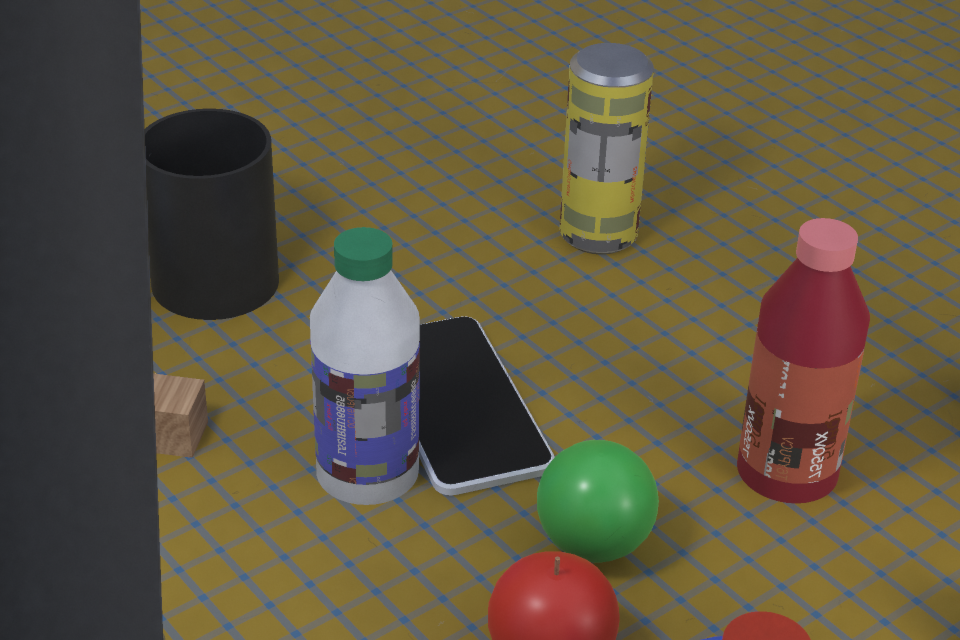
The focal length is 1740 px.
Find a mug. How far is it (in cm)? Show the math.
Position in the image: (211, 214)
Edge pixels: (205, 109), (216, 319)
Size in the image = √((216 - 205)² + (319 - 109)²) = 210 px
Physical size ≈ 13.2 cm
Depth = focal length × physical size / size in the image = 1740 × 13.2 / 210 = 109.4 cm
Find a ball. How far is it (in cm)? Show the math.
Position in the image: (597, 500)
Edge pixels: (537, 501), (658, 501)
Size in the image = 658 - 537 = 121 px
Physical size ≈ 6.3 cm
Depth = focal length × physical size / size in the image = 1740 × 6.3 / 121 = 90.6 cm
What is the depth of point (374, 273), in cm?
88.8
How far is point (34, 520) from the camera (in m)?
0.50
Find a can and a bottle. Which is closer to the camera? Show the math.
Can: at (605, 147), depth ≈ 110.8 cm
Bottle: at (365, 374), depth ≈ 90.8 cm
Depths: 90.8 < 110.8
Answer: bottle
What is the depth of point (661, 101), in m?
1.33
